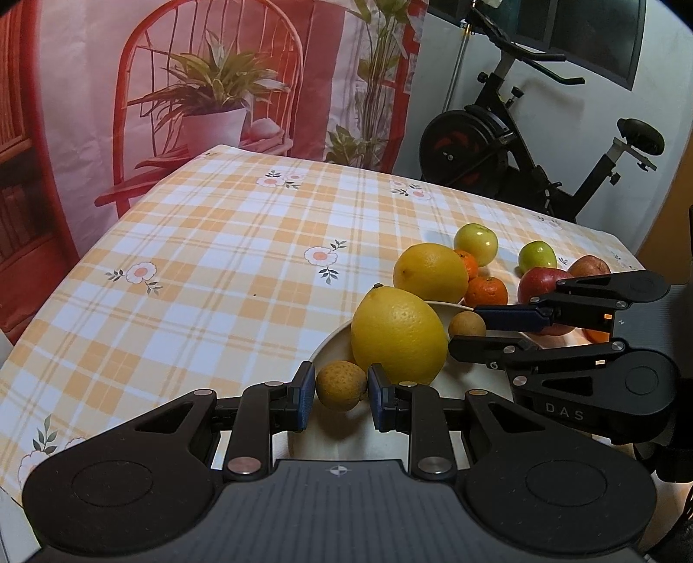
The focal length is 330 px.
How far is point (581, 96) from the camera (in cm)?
93.1
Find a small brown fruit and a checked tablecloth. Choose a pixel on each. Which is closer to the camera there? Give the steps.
Small brown fruit: at (340, 386), depth ≈ 14.7 cm
Checked tablecloth: at (217, 260), depth ≈ 27.7 cm
Comparison: 14.7 < 27.7
Closer: small brown fruit
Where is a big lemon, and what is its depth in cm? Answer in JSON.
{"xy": [399, 334], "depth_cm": 16.7}
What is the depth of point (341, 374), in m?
0.150
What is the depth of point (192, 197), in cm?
36.0
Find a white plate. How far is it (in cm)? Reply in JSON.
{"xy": [386, 441], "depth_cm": 16.9}
